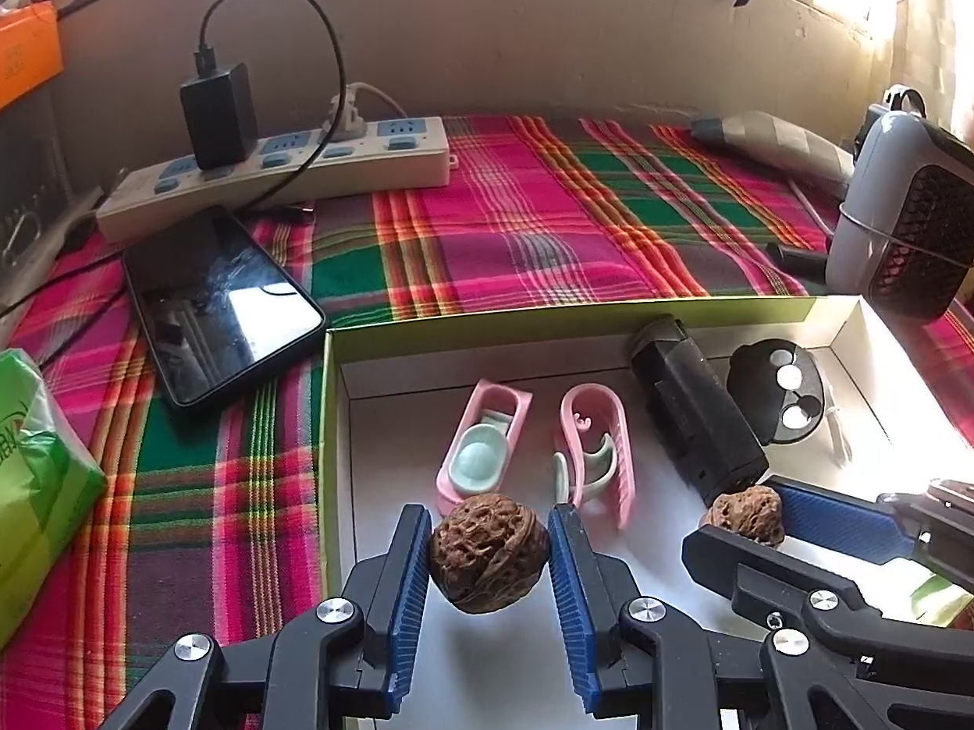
If someone wrongly assumed the phone and the walnut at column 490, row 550 were equally far from the camera, would they underestimate or overestimate how big the walnut is compared with the phone? Answer: Overestimate.
If the picture stays fixed, which way must the frame move to put the plaid cloth at column 200, row 536 in the centre, right or left? Answer: Left.
A tray lid slides in from the camera's right side. Which is hidden first: the phone or the walnut? Answer: The walnut.
Between saying the plaid cloth at column 200, row 536 is on the photo's right and saying it is on the photo's left, which is the mistake, the first or the second? Answer: The first.
Reading the scene right to left like a line of text, which comes first, the phone or the walnut? Answer: The walnut.
If a torch held at the camera lights two identical objects, which ends up lit more weakly, the walnut or the phone? Answer: The phone.
